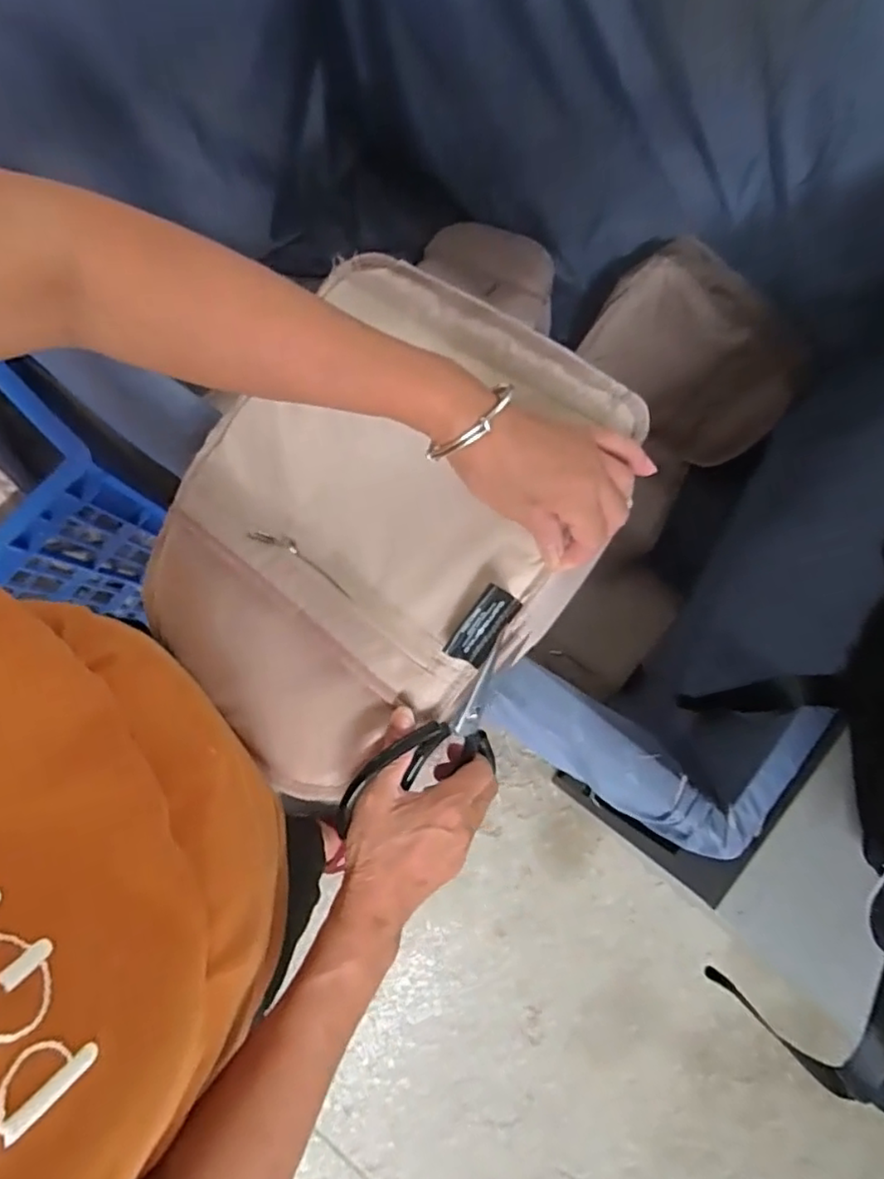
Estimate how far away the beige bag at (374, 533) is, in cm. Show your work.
Edges: (588, 362), (271, 784)
Physical size ≈ 41.8 cm
Apparent size = √((588 - 271)² + (784 - 362)²) = 528 px
Focal length ≈ 640 px
Depth = focal length × physical size / apparent size = 640 × 41.8 / 528 = 50.7 cm
